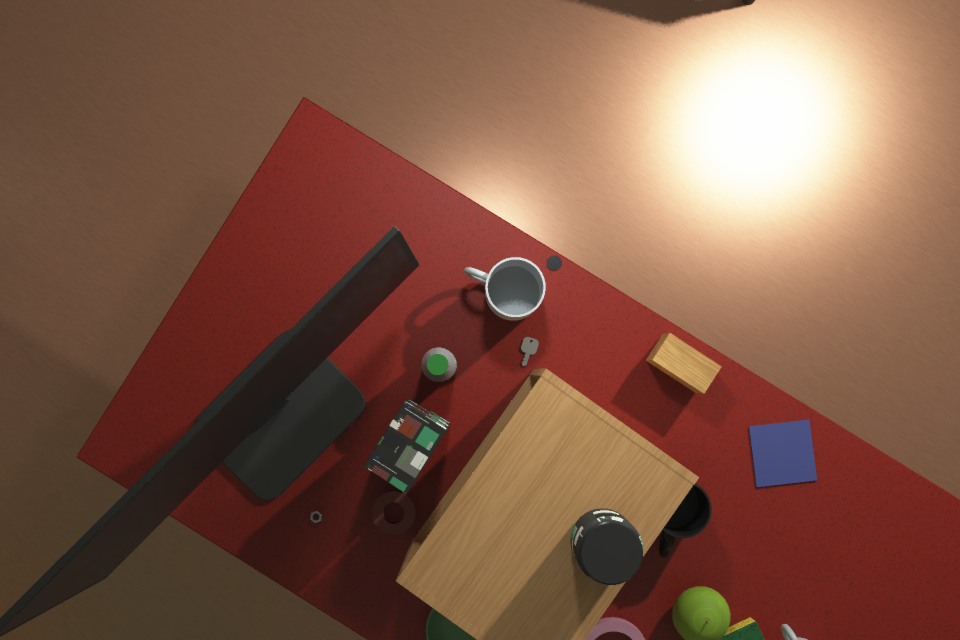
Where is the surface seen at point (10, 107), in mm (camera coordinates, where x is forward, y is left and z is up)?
(2306, 980, 444)

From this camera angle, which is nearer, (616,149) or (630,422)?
(630,422)

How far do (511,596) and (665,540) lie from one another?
1.228 ft

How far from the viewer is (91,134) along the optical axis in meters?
2.303

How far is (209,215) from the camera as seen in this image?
2295 mm

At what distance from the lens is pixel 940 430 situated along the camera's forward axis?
2.274 metres

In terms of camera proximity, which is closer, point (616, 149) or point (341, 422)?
point (341, 422)

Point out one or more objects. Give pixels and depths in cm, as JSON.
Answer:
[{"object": "jar", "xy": [606, 546], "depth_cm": 123.2}, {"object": "tile", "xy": [782, 453], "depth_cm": 164.8}]

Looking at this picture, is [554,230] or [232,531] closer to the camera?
[232,531]

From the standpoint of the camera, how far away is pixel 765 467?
5.403 feet

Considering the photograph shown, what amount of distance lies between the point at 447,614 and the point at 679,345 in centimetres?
52.8

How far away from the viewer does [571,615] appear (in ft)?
4.351

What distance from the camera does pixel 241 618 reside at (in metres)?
2.257

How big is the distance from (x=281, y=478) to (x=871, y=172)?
55.11 inches

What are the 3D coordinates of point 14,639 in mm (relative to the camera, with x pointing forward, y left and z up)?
(2255, 951, -652)

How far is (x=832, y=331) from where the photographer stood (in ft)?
7.492

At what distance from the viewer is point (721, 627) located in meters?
1.570

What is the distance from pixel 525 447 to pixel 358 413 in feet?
1.276
